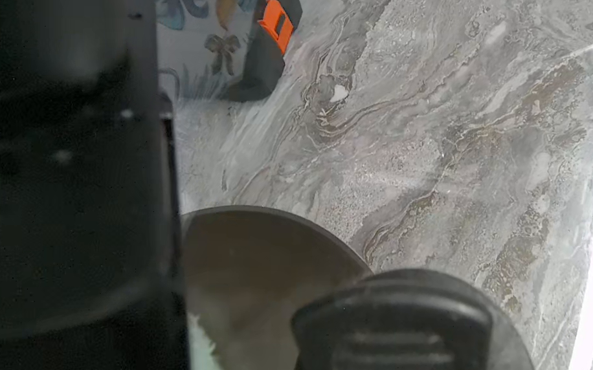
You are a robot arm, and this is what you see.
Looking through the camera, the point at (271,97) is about 48 cm away.
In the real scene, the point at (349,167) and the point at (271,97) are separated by 12 cm, point to point.
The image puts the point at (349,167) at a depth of 43 cm.
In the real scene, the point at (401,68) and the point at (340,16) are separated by 9 cm, point to point.
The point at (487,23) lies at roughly 39 cm from the camera.
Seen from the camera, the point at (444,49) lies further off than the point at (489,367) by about 34 cm.
